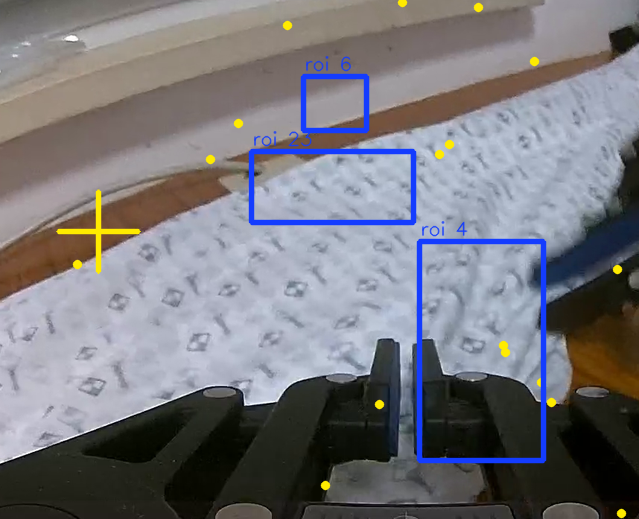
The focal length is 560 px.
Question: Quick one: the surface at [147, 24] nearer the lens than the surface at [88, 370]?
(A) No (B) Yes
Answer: A

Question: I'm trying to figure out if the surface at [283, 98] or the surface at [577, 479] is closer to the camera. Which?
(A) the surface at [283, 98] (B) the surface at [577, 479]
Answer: B

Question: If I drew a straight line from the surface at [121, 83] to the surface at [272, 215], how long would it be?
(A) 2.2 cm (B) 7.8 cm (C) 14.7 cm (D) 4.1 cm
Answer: C

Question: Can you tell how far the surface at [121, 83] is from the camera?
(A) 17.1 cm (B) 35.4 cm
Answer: B

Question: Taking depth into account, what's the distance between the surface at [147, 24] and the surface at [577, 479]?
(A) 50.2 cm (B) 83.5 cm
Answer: A

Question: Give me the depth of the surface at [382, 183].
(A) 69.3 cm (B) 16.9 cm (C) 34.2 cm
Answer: C

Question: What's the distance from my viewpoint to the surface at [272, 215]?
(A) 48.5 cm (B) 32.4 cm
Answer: B

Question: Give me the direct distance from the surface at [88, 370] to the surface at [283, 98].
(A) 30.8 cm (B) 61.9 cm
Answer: A

